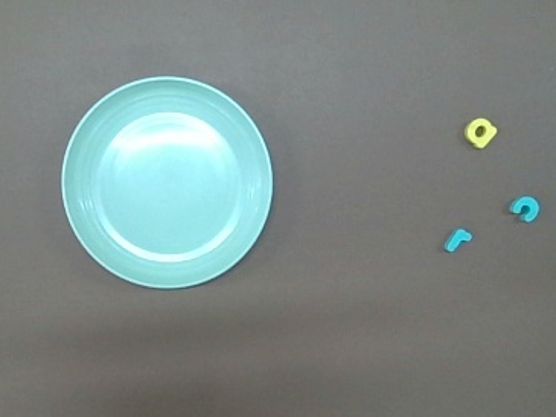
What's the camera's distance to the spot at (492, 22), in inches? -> 23.9 in
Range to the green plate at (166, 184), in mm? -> 568 mm
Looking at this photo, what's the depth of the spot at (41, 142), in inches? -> 21.8 in
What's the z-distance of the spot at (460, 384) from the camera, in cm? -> 62.0 cm
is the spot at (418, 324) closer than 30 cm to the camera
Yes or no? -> no
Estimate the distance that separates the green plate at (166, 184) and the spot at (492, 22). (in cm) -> 34.7 cm
